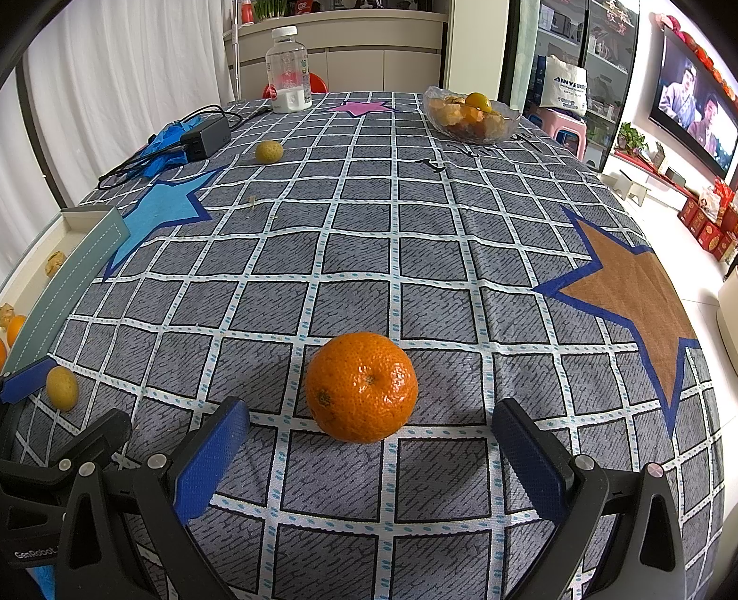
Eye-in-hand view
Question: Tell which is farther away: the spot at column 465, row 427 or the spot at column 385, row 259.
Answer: The spot at column 385, row 259, by depth.

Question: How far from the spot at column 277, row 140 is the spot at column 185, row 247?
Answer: Roughly 0.200 m in a straight line.

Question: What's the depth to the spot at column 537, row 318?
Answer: 0.137 m.

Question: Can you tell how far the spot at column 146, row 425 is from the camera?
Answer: Its depth is about 0.099 m.

